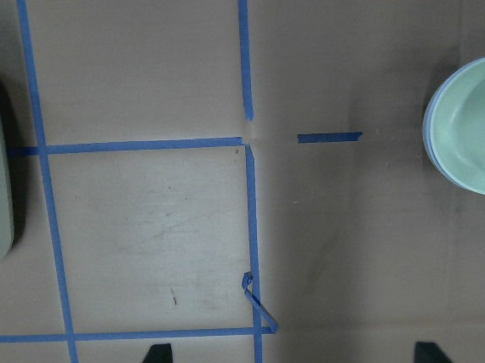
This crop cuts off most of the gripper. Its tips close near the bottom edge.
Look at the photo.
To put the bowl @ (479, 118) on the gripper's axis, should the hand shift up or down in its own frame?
In gripper coordinates, the vertical direction toward the bowl @ (479, 118) is up.
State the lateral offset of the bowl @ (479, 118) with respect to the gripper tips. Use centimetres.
22.6 centimetres right to line up with the bowl @ (479, 118).
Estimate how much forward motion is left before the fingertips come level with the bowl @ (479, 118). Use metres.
Around 0.291 metres to go.
